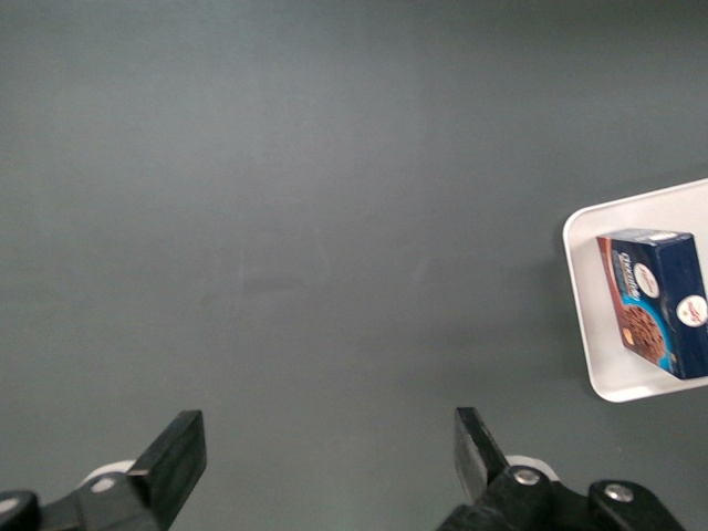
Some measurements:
Q1. For this image, determine the depth of the cookie box near (662,301).
1) 0.230 m
2) 0.885 m
3) 1.738 m
4) 0.451 m
A1. 4) 0.451 m

Q2. Depth reading at the tray near (580,299)?
1) 0.566 m
2) 0.795 m
A2. 1) 0.566 m

Q3. From the viewpoint of this shot, is the spot at pixel (315,54) under 0.4 m away?
1) No
2) Yes
A3. 1) No

Q4. ok so the spot at pixel (279,54) and the spot at pixel (44,420), which one is further away from the camera in this shot
1) the spot at pixel (279,54)
2) the spot at pixel (44,420)
A4. 2) the spot at pixel (44,420)

Q5. Tell me the distance from the viewpoint to the spot at pixel (599,121).
1) 0.272 m
2) 0.537 m
3) 0.138 m
A5. 2) 0.537 m

Q6. distance camera the spot at pixel (366,172)
1) 0.388 m
2) 0.562 m
A6. 2) 0.562 m

Q7. Give an estimate of the distance between the tray near (580,299) and the cookie box near (662,301).
1) 0.221 m
2) 0.119 m
3) 0.412 m
A7. 2) 0.119 m

Q8. I want to know how far the spot at pixel (169,232) is from the camera.
1) 0.286 m
2) 0.587 m
3) 2.480 m
4) 1.207 m
A8. 2) 0.587 m

